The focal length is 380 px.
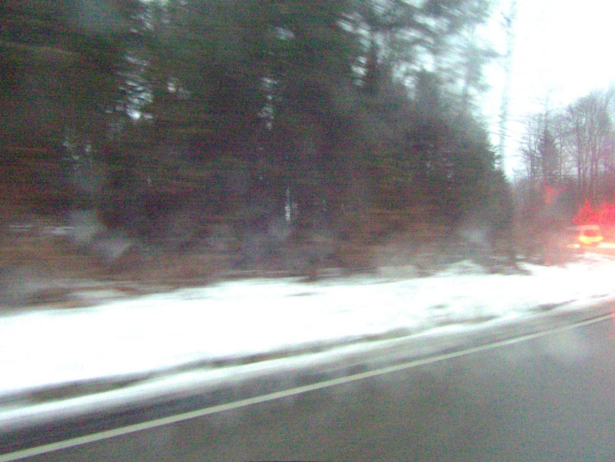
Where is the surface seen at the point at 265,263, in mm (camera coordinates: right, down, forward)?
(-1266, 933, 11304)

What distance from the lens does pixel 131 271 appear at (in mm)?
9086

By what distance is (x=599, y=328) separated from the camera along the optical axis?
21.0 ft

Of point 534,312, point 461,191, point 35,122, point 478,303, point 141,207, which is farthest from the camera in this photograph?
point 141,207

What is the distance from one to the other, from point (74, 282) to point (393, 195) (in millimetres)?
12767

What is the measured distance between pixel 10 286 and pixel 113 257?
3651 mm

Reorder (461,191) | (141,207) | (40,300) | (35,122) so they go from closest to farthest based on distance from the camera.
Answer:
1. (40,300)
2. (35,122)
3. (461,191)
4. (141,207)

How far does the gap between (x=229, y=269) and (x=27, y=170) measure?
6038mm

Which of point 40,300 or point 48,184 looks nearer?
point 40,300

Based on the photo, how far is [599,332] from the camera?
6.27 m

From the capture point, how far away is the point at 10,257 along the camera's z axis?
779cm

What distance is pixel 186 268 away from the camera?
8764 millimetres

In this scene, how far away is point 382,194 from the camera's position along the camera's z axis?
15589 mm

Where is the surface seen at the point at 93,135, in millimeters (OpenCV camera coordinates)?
(-5557, -2377, 9563)

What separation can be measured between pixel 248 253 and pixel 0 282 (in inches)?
331

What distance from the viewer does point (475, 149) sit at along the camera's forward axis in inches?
663

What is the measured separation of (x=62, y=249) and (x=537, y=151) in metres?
32.5

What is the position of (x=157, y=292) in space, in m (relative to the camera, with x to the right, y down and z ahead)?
(-3.13, 1.23, 7.73)

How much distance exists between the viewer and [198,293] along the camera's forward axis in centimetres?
753

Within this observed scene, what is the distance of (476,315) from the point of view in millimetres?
7774

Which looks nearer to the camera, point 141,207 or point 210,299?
point 210,299

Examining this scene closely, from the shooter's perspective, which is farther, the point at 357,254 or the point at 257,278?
the point at 357,254

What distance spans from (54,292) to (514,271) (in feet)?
50.5
